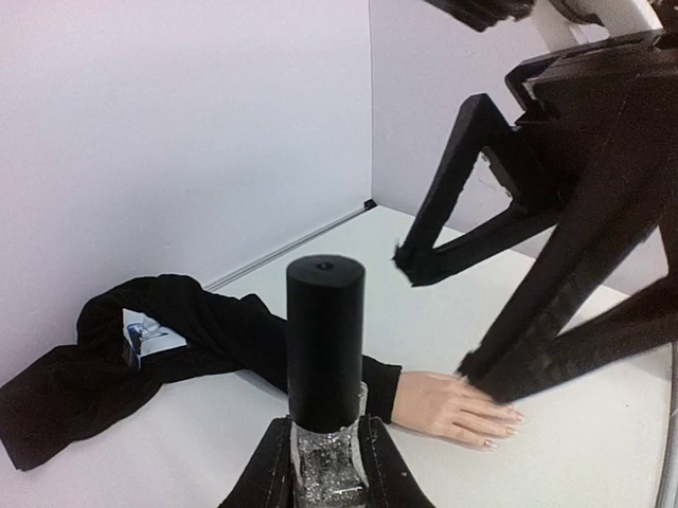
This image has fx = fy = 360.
Quick one: depth of the surface at 441,128?
Answer: Approximately 72.8 cm.
When you look at this photo, can you tell me which of the two, the surface at 455,425 or the surface at 206,326, is positioned farther away from the camera that took it?
Answer: The surface at 206,326.
Estimate how far from the lens the surface at 266,57 is.
Answer: Approximately 58.0 cm.
Roughly how far is the surface at 489,305 from the surface at 441,128 in the actual scene?
Answer: Approximately 40.1 cm.
